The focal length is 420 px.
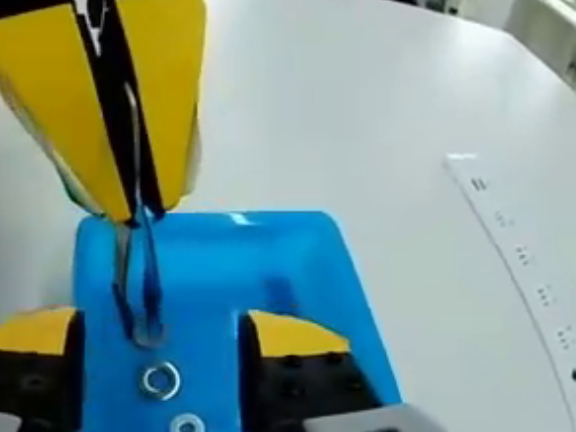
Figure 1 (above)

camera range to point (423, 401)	21.5 centimetres
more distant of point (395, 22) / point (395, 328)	Point (395, 22)
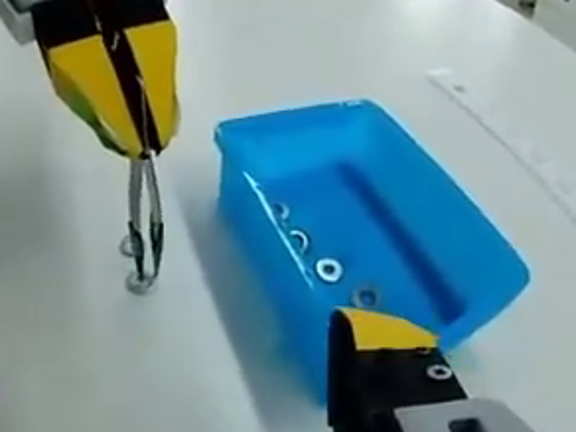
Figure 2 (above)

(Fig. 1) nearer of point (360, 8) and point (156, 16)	Point (156, 16)
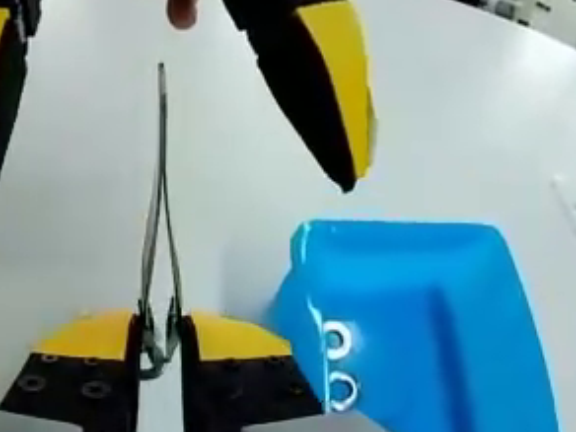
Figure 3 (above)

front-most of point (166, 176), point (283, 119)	Point (166, 176)
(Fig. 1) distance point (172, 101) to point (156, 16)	2.0 centimetres
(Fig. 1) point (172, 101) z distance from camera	7.9 centimetres
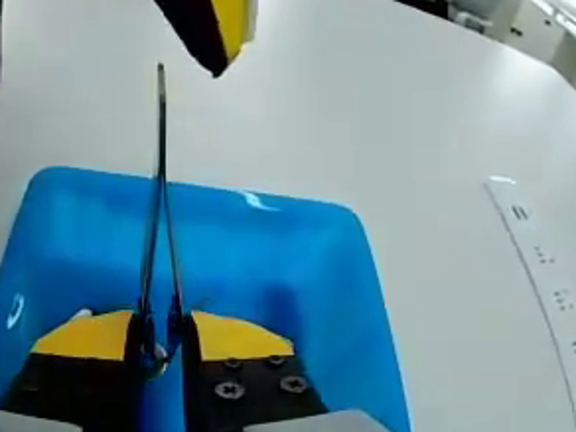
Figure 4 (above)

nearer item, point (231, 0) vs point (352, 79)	Point (231, 0)
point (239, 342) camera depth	9.9 centimetres
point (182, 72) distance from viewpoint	28.5 centimetres
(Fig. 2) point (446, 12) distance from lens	67.7 centimetres
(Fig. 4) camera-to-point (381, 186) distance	27.4 centimetres
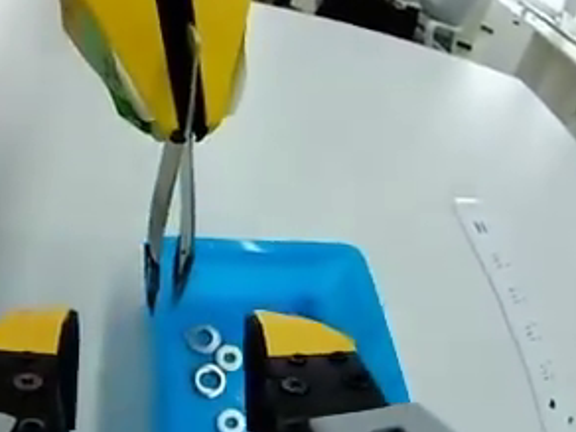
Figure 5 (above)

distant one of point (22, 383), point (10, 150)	Point (10, 150)
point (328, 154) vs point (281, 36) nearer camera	Point (328, 154)
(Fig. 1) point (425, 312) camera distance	25.6 centimetres
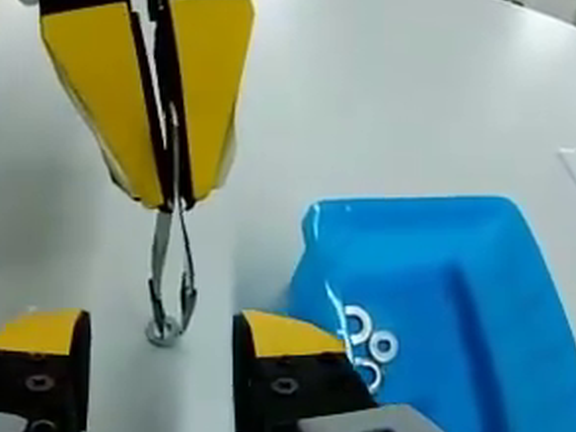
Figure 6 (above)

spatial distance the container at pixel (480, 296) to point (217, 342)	14.1 centimetres
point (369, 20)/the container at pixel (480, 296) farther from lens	Point (369, 20)
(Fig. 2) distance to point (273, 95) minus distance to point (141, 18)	22.8 centimetres
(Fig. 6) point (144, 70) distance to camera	8.2 centimetres
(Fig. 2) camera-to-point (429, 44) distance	53.4 centimetres
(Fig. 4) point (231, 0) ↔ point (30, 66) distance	23.3 centimetres
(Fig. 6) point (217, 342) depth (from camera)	17.7 centimetres
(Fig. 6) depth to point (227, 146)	9.2 centimetres
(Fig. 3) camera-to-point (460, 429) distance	18.7 centimetres
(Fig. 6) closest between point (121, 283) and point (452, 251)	Point (121, 283)
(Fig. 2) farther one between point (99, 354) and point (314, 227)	Point (314, 227)
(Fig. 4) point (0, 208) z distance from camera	16.0 centimetres
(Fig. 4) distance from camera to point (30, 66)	23.1 centimetres
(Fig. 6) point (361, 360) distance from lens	18.3 centimetres
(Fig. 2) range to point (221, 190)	25.4 centimetres
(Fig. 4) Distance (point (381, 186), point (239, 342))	19.5 centimetres
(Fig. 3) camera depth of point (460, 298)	22.3 centimetres
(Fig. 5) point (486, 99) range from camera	71.0 centimetres
